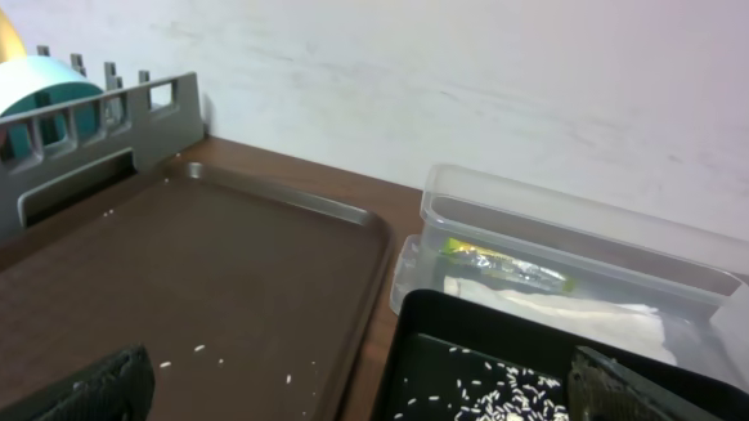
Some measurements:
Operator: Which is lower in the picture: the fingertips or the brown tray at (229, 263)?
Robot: The fingertips.
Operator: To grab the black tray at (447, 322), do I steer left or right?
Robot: Right.
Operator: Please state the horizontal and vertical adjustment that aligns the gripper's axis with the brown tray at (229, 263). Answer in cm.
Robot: Left: 11.6 cm; down: 11.8 cm.
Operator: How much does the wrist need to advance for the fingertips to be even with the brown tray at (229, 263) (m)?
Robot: About 0.268 m.
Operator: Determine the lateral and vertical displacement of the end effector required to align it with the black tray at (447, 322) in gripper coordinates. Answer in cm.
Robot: Right: 7.7 cm; down: 14.3 cm.
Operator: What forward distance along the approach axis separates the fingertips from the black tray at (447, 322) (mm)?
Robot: About 213 mm.
